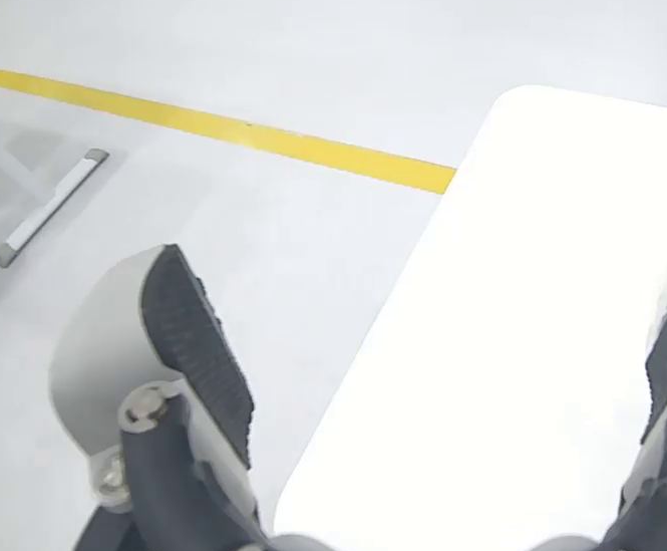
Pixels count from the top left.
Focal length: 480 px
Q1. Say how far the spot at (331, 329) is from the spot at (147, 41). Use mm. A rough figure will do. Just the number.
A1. 1673

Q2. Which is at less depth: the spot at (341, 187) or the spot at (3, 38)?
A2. spot at (341, 187)

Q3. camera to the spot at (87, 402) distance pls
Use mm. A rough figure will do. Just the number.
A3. 95

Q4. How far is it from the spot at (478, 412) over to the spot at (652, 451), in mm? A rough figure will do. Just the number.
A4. 342

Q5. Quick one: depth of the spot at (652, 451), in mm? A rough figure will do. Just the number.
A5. 74

